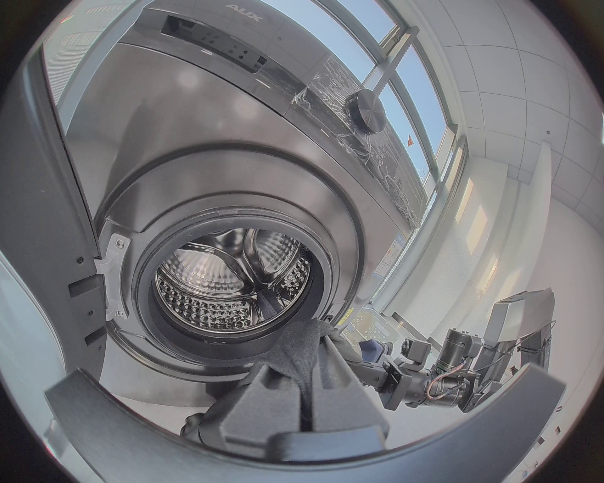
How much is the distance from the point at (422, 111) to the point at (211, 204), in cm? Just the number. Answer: 205.5
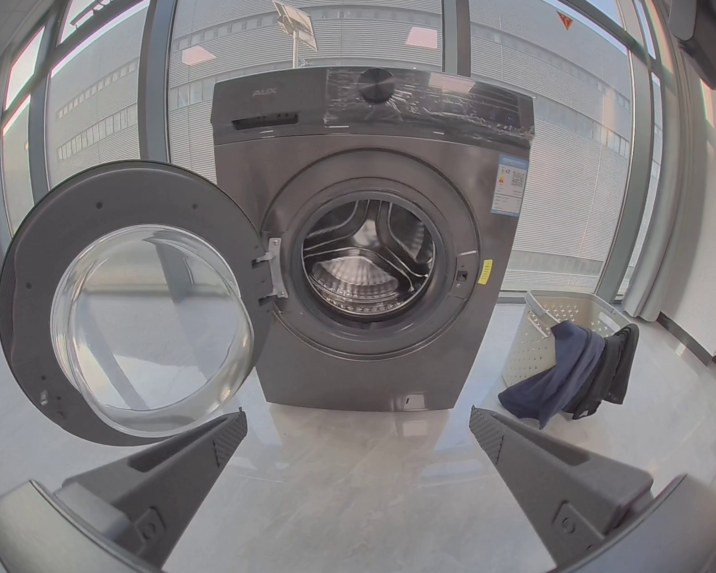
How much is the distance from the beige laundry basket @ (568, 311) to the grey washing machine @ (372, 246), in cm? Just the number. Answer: 79.0
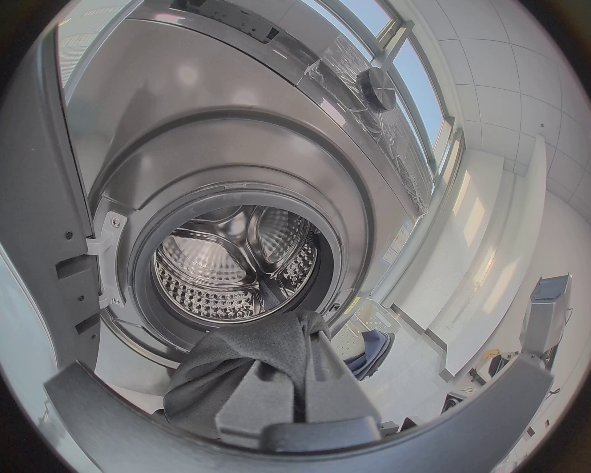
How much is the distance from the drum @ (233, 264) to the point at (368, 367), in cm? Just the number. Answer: 65.9
